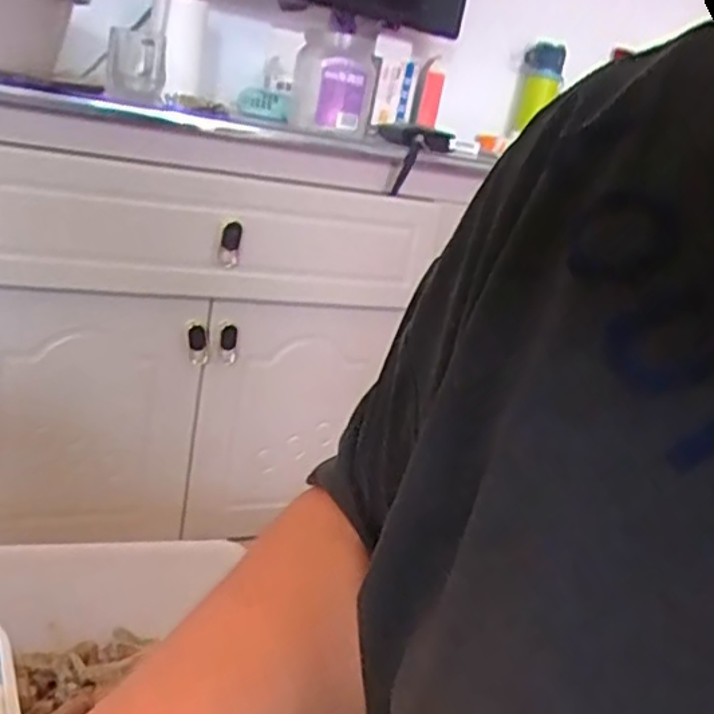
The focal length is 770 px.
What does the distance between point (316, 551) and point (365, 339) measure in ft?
2.655

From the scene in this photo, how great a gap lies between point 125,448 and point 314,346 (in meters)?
0.299

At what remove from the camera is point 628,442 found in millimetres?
207

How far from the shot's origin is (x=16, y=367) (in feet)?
3.096

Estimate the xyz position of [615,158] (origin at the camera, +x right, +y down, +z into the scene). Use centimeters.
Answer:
(7.9, -6.1, 23.6)

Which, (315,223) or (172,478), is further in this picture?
(172,478)

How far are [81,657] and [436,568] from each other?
57.2 centimetres

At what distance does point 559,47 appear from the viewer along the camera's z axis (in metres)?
1.790

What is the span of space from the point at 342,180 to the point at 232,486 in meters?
0.484

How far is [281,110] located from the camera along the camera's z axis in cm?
118.3

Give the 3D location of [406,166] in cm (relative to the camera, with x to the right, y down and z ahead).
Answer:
(7.1, -27.3, 110.4)

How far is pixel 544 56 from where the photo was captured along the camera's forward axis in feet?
5.849

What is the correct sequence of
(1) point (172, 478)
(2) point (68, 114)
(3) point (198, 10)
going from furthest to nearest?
(3) point (198, 10) > (1) point (172, 478) > (2) point (68, 114)

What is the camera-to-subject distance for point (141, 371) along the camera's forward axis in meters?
1.025

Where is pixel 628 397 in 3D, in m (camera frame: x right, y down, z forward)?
(0.075, 0.011, 0.211)

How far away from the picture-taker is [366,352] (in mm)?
1151

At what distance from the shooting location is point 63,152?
850mm

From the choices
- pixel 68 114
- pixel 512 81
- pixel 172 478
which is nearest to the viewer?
pixel 68 114

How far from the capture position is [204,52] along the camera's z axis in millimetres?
1336

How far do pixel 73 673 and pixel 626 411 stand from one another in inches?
23.08

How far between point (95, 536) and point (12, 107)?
1.892 feet

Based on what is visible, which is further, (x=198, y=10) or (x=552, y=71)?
(x=552, y=71)
